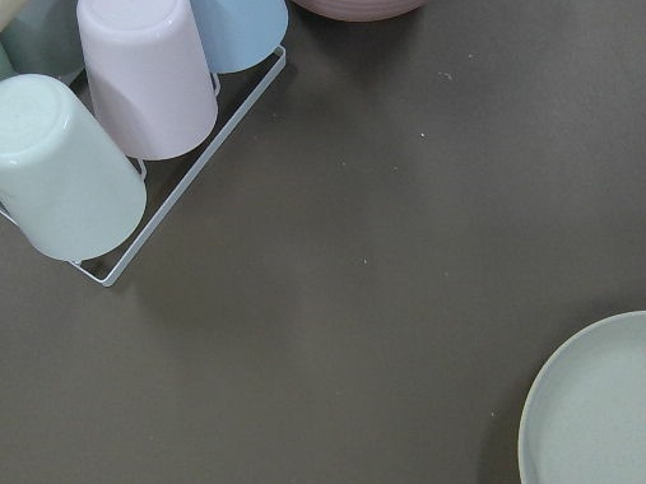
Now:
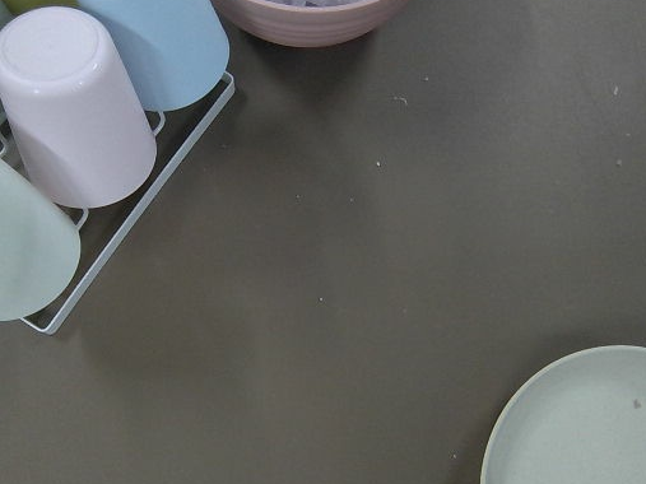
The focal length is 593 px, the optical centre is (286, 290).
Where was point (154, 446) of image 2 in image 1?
[203, 395]
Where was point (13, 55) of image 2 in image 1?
[98, 6]
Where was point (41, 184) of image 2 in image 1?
[112, 134]
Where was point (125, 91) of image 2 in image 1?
[196, 46]
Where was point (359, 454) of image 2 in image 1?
[399, 409]
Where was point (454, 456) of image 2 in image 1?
[491, 414]
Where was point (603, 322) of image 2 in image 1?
[639, 291]
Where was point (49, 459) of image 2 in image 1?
[103, 403]
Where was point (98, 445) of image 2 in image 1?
[150, 391]
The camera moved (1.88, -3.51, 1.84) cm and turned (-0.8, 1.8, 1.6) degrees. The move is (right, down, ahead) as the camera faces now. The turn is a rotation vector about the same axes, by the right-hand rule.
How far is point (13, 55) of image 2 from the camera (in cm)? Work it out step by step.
Match in image 1: (98, 6)
Lens distortion: small
Without the rotation = (98, 6) rotated by (0.8, -1.8, -1.6) degrees = (68, -2)
Disparity in y = -2 - 55 = -57 px
Pixels from centre = -2 - 290 = -292 px
Depth = (focal length × move down - pixels from centre × move ahead) / disparity = (593 × (-3.51) - (-292) × 1.84) / (-57) = (-2081.43 - (-537.28)) / (-57) = -1544.15 / (-57) = 27.1 cm
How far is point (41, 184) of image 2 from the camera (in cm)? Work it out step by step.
Match in image 1: (112, 134)
Lens distortion: small
Without the rotation = (112, 134) rotated by (0.8, -1.8, -1.6) degrees = (86, 129)
Disparity in y = 129 - 184 = -55 px
Pixels from centre = 129 - 290 = -161 px
Depth = (focal length × move down - pixels from centre × move ahead) / disparity = (593 × (-3.51) - (-161) × 1.84) / (-55) = (-2081.43 - (-296.24)) / (-55) = -1785.19 / (-55) = 32.5 cm
